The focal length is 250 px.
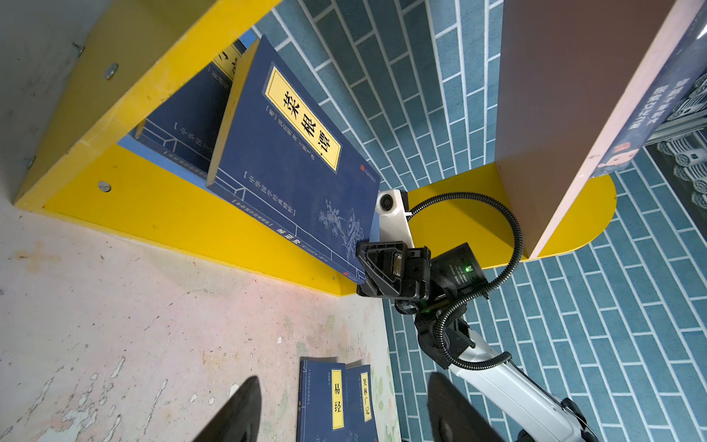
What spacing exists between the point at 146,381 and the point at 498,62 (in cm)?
70.0

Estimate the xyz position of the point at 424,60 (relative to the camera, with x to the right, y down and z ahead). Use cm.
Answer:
(14.7, -31.2, 45.6)

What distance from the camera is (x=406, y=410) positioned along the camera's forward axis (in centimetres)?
82.8

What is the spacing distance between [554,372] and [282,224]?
0.862 meters

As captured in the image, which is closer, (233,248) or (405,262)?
(405,262)

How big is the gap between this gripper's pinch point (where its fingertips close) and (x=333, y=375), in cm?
44.3

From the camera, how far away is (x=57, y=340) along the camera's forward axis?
0.644 ft

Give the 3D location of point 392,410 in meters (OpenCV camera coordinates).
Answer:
(0.148, 0.476, 0.752)

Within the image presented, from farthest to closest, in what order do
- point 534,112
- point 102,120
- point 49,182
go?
point 534,112 > point 49,182 > point 102,120

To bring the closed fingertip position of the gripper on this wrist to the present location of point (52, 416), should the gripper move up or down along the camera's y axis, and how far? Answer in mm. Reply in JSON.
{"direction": "down", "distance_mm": 71}

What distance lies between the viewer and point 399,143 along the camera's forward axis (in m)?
0.645

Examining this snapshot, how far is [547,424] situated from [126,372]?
48.8 centimetres

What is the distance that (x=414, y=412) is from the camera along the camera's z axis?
32.13 inches

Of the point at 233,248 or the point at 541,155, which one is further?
the point at 233,248

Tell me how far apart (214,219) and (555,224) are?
43.9cm

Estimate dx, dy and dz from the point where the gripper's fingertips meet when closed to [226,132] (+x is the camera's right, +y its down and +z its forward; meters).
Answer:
(-0.072, -0.114, 0.059)

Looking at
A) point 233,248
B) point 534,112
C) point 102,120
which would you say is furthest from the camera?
point 233,248

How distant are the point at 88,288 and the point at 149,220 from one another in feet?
0.252

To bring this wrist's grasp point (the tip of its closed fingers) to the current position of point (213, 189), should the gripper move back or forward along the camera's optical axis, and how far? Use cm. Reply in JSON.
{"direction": "forward", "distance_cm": 5.3}

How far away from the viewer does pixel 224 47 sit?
0.344 feet

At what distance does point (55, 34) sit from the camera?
0.241 m

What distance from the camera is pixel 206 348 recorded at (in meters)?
0.298

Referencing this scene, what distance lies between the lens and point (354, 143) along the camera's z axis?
2.077 ft

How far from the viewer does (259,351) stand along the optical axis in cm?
36.6

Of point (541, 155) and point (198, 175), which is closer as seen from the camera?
point (198, 175)

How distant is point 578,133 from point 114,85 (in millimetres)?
316

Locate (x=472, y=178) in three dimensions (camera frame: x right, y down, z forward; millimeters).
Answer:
(271, -123, 520)
